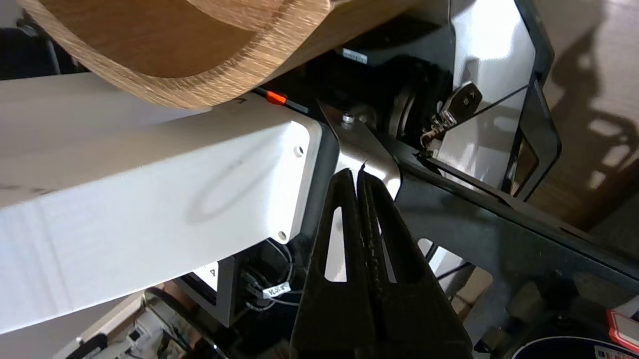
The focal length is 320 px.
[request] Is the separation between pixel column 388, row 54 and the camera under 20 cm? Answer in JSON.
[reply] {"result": false}
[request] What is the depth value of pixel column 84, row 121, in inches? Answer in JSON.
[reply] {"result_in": 8.5}
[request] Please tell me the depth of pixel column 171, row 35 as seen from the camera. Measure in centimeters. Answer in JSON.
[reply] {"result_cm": 25.1}
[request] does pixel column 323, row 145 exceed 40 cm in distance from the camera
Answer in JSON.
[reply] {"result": false}
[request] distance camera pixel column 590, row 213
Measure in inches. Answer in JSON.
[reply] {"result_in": 25.0}
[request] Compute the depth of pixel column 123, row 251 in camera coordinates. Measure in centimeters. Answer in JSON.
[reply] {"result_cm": 19.0}
